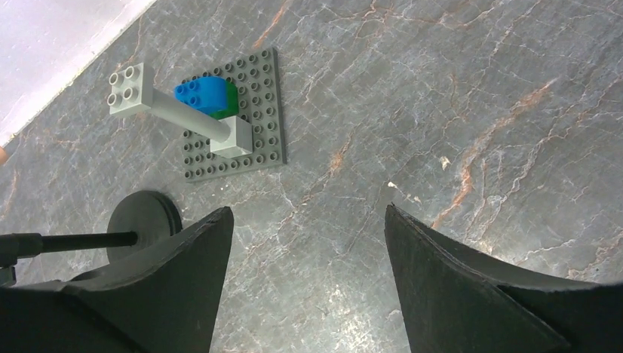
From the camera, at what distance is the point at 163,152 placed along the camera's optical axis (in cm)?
40.4

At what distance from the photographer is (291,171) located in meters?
0.330

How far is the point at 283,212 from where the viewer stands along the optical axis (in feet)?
1.076

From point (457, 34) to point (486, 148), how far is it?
0.338ft

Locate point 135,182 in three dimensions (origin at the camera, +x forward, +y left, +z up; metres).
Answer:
(0.419, 0.227, -0.008)

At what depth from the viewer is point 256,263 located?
33.4 centimetres

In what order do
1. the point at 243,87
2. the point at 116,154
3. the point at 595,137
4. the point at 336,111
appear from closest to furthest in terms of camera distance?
the point at 595,137 → the point at 336,111 → the point at 243,87 → the point at 116,154

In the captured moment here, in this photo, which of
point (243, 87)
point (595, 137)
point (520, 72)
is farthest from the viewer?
point (243, 87)

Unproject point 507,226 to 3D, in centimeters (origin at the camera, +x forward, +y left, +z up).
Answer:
(24.9, -15.1, -3.9)

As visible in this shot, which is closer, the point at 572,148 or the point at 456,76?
the point at 572,148

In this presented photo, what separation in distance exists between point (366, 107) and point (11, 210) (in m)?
0.599

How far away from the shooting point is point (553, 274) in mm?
234

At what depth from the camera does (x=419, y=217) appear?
0.905 ft

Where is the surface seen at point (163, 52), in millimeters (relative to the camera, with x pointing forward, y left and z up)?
(425, 195, 163)

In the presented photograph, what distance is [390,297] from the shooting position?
0.278 meters

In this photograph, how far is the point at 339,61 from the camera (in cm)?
32.2

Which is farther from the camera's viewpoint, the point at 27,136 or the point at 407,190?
the point at 27,136

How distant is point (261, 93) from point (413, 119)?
15.9 centimetres

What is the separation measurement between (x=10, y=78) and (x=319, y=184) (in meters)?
0.504

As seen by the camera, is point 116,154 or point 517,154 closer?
point 517,154

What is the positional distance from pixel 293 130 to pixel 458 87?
0.157 meters

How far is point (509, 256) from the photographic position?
0.247 meters

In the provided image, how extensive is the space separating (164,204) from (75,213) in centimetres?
18.7
